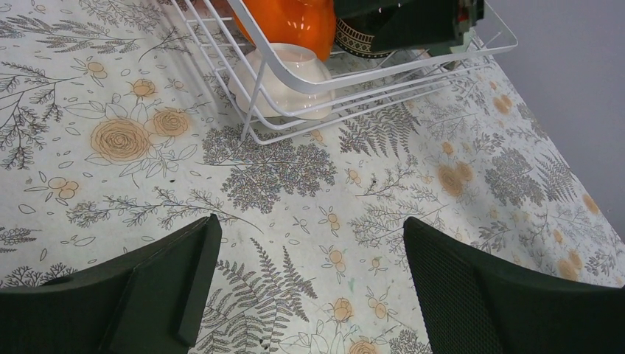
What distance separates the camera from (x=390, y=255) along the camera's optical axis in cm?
31.0

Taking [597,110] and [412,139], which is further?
[597,110]

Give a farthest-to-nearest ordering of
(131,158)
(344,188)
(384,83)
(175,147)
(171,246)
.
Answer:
(384,83)
(344,188)
(175,147)
(131,158)
(171,246)

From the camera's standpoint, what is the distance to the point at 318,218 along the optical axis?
29.2cm

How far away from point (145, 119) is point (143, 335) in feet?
0.72

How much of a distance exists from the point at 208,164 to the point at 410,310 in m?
0.22

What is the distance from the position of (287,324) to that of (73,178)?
0.601 ft

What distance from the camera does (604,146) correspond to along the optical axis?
2.014 feet

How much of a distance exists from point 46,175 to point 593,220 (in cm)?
74.8

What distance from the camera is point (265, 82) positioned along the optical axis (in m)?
0.25

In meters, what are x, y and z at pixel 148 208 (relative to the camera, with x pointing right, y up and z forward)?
(-0.120, -0.020, 0.229)

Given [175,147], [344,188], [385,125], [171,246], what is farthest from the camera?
[385,125]

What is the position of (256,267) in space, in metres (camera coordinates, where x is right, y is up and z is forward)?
(-0.045, -0.067, 0.245)

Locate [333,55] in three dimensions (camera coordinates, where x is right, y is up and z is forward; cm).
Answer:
(2.5, 16.3, 41.4)

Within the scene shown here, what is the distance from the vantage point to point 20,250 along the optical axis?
0.609 feet

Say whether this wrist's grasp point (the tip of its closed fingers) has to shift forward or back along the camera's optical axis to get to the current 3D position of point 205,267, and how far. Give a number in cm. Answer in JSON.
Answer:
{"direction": "back", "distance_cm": 2.0}

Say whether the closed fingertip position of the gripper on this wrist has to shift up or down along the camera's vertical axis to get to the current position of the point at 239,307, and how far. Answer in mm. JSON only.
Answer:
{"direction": "down", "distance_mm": 73}

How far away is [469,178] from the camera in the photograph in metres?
0.43

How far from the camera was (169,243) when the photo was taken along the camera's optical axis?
104 mm

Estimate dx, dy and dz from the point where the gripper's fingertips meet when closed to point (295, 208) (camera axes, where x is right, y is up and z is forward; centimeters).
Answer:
(-1.5, -0.6, 13.6)

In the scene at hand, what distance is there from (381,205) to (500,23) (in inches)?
12.16

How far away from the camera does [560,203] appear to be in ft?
1.71

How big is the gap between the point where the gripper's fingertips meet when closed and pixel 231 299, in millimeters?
117

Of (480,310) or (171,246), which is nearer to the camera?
(480,310)

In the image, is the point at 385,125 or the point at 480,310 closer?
the point at 480,310

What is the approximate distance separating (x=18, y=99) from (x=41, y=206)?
0.09 meters

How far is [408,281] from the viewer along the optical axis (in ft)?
1.00
